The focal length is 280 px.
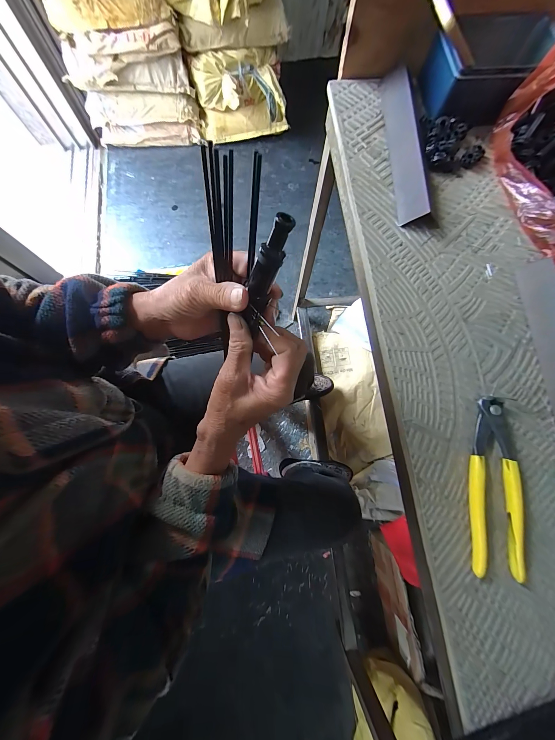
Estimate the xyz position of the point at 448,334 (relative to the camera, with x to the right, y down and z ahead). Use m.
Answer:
(0.194, -0.040, 0.312)

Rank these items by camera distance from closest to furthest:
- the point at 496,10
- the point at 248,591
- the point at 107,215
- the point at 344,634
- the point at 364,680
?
the point at 496,10
the point at 364,680
the point at 344,634
the point at 248,591
the point at 107,215

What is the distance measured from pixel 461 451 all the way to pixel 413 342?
123 millimetres

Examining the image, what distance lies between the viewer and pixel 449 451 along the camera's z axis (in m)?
0.281

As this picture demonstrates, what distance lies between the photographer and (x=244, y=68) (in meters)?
1.170

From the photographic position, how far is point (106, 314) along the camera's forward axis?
0.250 m

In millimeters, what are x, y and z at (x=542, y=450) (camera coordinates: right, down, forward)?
(278, 85, 288)

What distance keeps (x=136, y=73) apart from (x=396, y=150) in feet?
4.593

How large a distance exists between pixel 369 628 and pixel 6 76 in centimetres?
256.8

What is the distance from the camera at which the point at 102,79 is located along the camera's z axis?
1.086 m

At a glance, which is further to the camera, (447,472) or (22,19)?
(22,19)

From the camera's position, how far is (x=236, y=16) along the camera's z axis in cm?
98.6

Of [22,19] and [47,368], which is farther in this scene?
[22,19]

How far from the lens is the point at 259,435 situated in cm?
104.9

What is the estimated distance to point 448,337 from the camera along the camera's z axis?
311mm

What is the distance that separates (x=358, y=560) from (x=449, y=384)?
0.990m

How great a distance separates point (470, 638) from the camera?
0.247 meters

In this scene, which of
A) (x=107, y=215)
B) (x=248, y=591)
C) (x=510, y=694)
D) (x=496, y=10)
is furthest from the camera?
(x=107, y=215)

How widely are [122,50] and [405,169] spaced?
1.378 meters

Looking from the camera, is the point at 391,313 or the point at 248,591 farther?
the point at 248,591

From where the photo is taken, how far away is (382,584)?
93.6 cm

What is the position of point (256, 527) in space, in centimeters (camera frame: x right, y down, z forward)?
(-3.3, 24.2, 42.1)

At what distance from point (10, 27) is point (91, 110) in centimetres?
28.0
